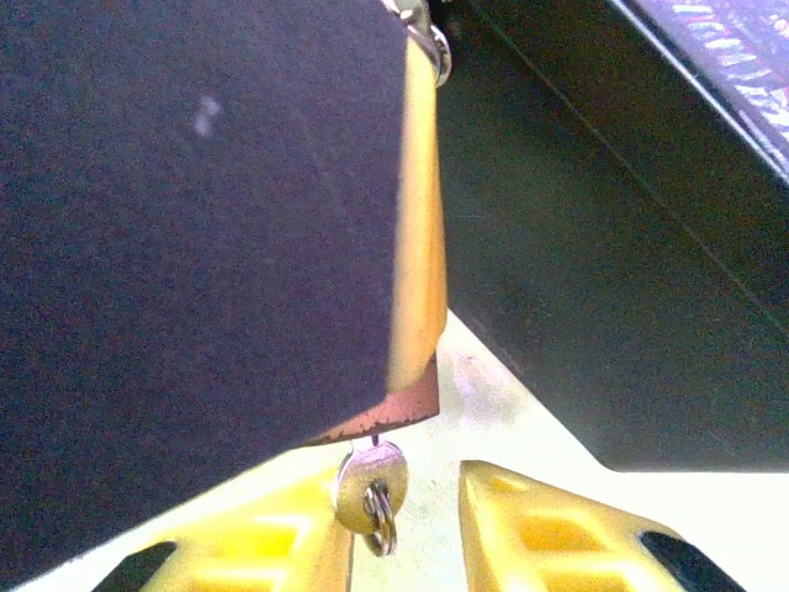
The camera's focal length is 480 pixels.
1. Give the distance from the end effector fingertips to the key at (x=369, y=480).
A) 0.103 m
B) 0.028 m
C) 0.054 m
B
